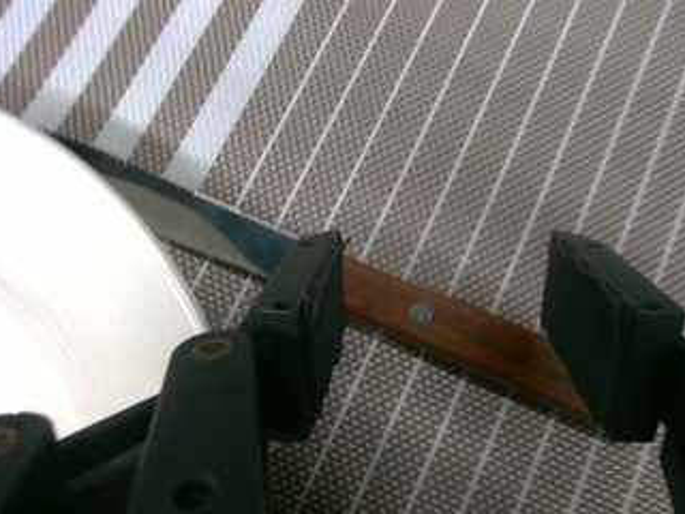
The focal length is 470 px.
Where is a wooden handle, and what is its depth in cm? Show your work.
Position in the image: (504, 352)
Edge pixels: (456, 362), (479, 309)
Apparent span = sqrt((479 - 456)^2 + (362 - 309)^2) = 58 px
Actual span ≈ 1.5 cm
Depth = focal length * actual span / apparent span = 470 * 1.5 / 58 = 12.2 cm
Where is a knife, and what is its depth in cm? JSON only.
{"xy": [467, 337], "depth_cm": 12.1}
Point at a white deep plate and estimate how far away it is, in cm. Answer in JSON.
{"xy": [80, 311], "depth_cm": 9.4}
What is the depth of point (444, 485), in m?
0.123
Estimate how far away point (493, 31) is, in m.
0.140
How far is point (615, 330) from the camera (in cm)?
7.5
